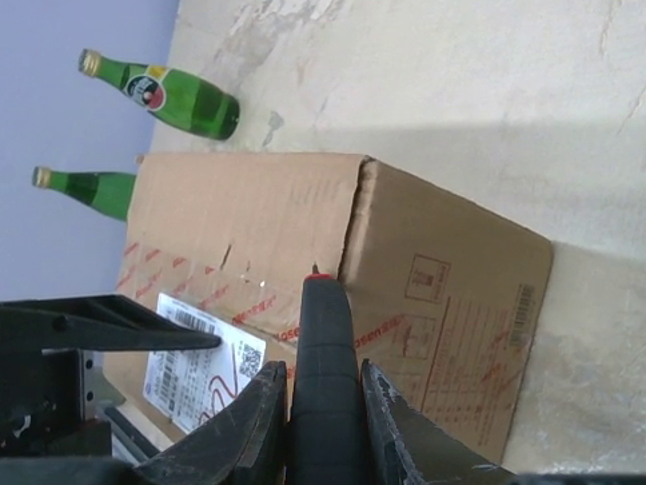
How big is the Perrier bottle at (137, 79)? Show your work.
Actual size ≈ 18.6 cm
Opposite edges: (82, 55), (235, 124)
Size in the image = sqrt((235 - 82)^2 + (124 - 55)^2) = 168 px
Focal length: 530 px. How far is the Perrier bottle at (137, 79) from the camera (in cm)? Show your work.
Depth = focal length * actual size / size in the image = 530 * 18.6 / 168 = 58.7 cm
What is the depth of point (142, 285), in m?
0.378
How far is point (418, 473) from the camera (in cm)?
7.3
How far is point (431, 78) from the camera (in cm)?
44.8
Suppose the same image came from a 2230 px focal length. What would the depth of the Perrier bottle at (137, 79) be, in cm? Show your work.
Depth = focal length * actual size / size in the image = 2230 * 18.6 / 168 = 246.9 cm
